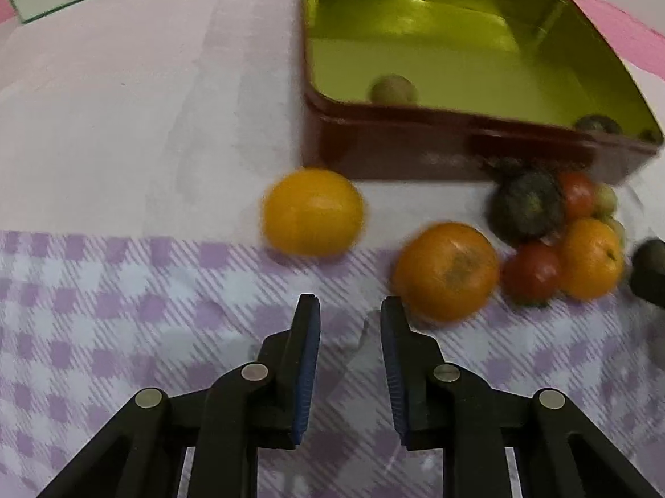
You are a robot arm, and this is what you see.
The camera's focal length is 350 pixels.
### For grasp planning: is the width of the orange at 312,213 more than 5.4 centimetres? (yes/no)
no

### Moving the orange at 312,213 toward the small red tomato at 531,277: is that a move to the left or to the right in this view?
right

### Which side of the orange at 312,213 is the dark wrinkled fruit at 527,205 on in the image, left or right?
right

